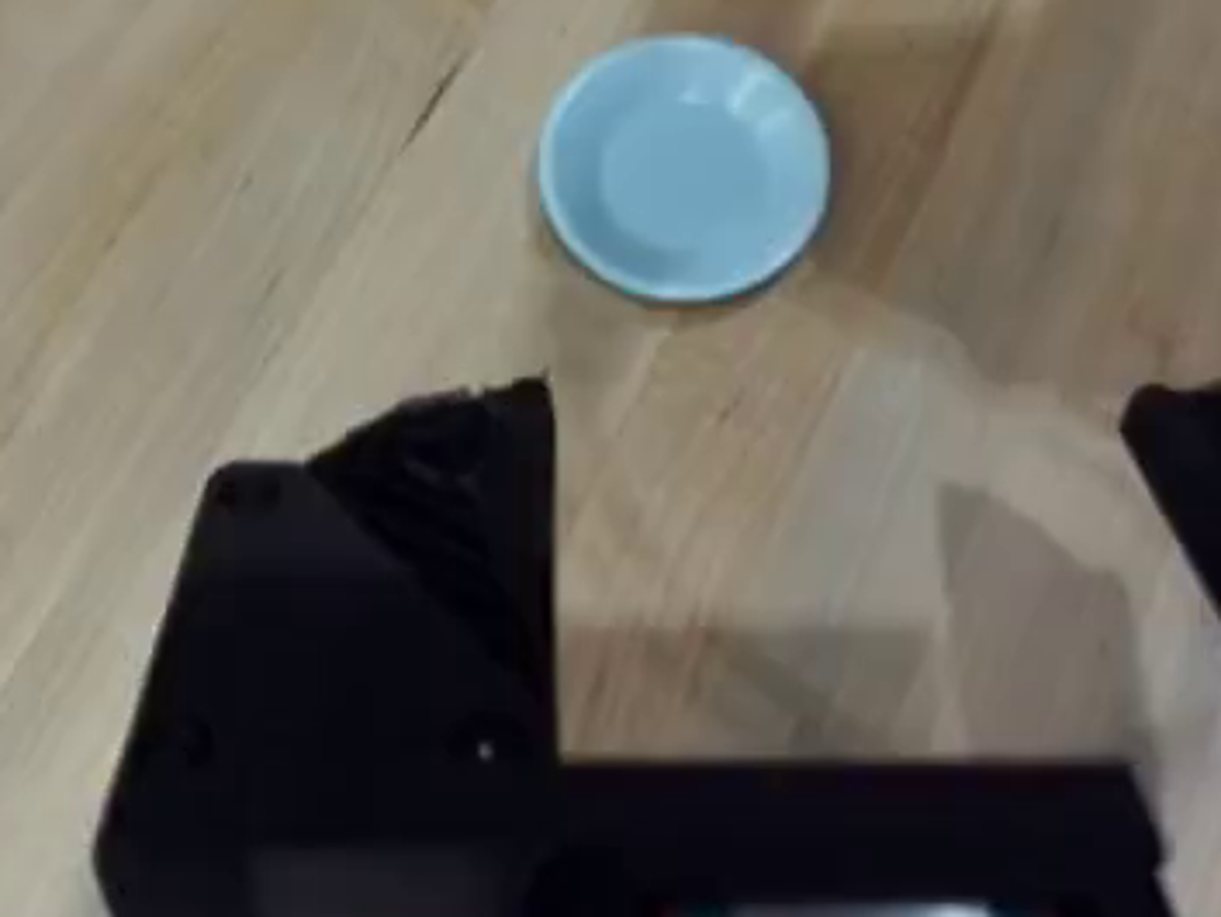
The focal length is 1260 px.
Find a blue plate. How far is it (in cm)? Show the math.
Position in the image: (683, 167)
Opposite edges: (537, 167), (828, 167)
Apparent span = 828 - 537 = 291 px
True span ≈ 7.9 cm
Distance = focal length * true span / apparent span = 1260 * 7.9 / 291 = 34.2 cm
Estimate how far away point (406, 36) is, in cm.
36.8
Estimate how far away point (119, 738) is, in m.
0.301
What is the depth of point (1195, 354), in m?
0.332
